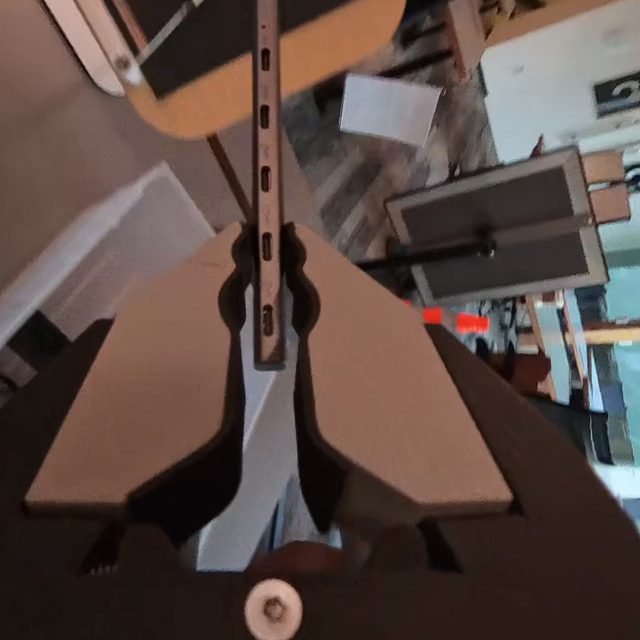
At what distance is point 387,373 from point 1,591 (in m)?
0.060

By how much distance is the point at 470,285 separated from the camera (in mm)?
935

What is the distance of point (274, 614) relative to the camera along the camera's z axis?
0.181ft

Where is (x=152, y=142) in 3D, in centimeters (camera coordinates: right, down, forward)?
(-17.5, -18.4, 47.5)

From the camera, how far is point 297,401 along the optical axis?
85 mm

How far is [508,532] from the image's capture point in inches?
2.61

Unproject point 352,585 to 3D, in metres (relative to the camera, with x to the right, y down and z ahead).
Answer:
(0.003, 0.028, 0.055)

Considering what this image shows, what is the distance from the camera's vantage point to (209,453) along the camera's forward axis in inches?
2.78

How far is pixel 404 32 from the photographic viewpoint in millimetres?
3788

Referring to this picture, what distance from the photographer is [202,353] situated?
8.7cm

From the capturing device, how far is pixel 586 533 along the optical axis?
6.7 centimetres

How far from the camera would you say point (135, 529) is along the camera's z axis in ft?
0.199

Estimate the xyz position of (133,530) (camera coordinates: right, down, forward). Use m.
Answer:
(-0.023, 0.025, 0.061)
